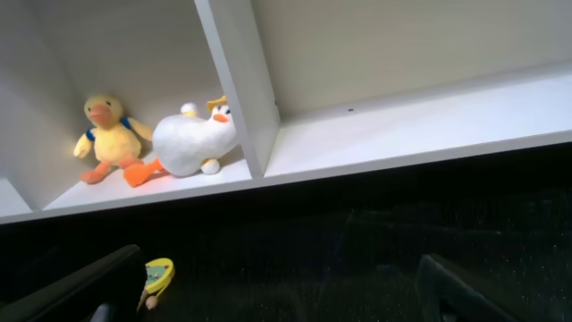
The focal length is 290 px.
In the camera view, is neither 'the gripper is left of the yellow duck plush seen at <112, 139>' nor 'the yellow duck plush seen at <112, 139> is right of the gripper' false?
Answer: no
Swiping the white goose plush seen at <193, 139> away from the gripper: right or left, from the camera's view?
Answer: left
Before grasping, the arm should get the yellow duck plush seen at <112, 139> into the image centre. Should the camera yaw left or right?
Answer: left
